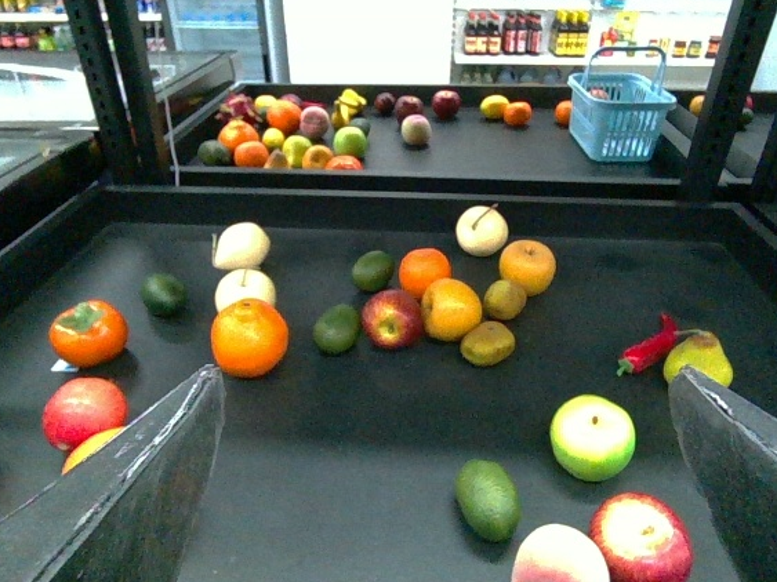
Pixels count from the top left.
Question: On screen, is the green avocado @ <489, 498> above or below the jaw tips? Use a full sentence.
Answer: In the photo, the green avocado @ <489, 498> is below the jaw tips.

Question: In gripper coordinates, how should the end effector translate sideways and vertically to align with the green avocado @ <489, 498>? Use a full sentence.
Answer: The sideways and vertical offset from the gripper's axis to the green avocado @ <489, 498> is 0.074 m right and 0.363 m down.

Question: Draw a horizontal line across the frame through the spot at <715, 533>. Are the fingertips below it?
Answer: No.

